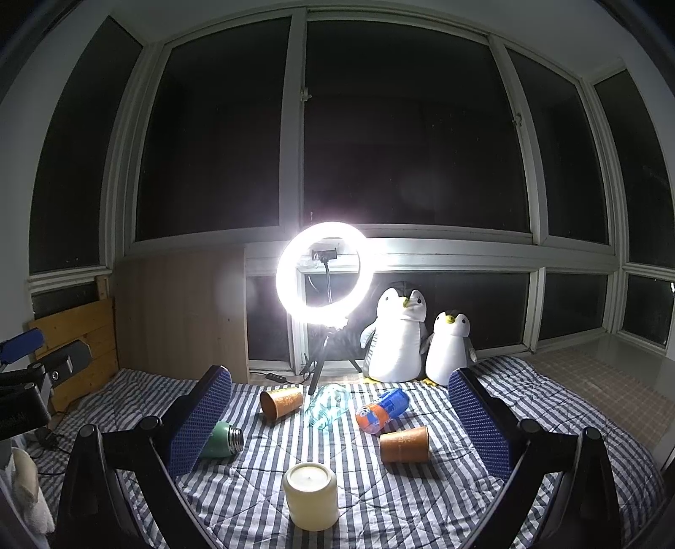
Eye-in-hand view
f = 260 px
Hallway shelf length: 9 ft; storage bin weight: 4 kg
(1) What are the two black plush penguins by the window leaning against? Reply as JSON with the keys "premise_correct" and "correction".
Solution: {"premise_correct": false, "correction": "The two penguin figures by the window are mostly white with some dark parts, not black."}
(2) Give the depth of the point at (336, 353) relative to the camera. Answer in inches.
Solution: 33.4 in
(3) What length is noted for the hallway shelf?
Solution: 9 ft
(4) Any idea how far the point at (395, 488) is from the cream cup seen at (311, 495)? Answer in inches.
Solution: 6.7 in
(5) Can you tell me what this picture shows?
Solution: A lit ring light and two penguin figures stand by dark windows, behind a checked cloth with cups, bottles and other small objects on it, with black gripper parts in the foreground.
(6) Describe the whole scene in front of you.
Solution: You are facing a window nook at night, where a bright ring light on a tripod stands beside two penguin figures. A dark-and-white checked cloth is spread out in front, holding two brown cups on their sides, a green flask, a blue and orange bottle, a clear teal-tinted item and a cream-coloured cup-like container. Black gripper parts with blue textured pads reach in from both sides, and a wooden board leans at the left.
